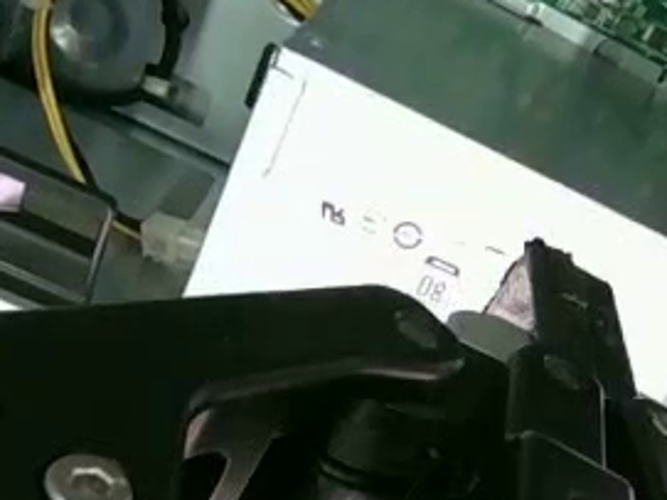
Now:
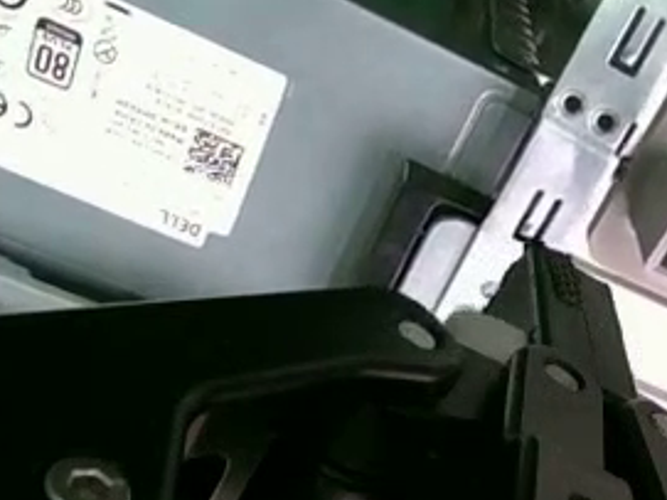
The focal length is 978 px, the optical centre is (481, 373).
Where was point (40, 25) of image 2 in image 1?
[428, 261]
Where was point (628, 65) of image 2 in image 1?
out of view
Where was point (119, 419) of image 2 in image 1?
on the gripper
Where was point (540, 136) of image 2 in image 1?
out of view
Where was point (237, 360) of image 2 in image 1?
on the gripper
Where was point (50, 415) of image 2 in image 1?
on the gripper
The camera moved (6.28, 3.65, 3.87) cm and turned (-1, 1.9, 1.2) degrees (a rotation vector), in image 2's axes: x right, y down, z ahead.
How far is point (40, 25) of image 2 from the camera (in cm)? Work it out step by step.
In image 1: (428, 261)
Lens distortion: small
Corrected for the turn = (428, 261) rotated by (1, -1.9, -1.2) degrees = (393, 245)
Parallax in x = 393 - 40 = 353 px
Pixels from centre = 393 - 481 = -88 px
Depth = (focal length * move right - pixels from centre * move ahead) / parallax = (978 * 6.28 - (-88) * 3.87) / 353 = (6141.84 - (-340.56)) / 353 = 6482.4 / 353 = 18.4 cm
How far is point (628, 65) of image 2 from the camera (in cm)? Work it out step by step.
In image 1: out of view, so can't triangulate
Estimated depth ~ 17.2 cm
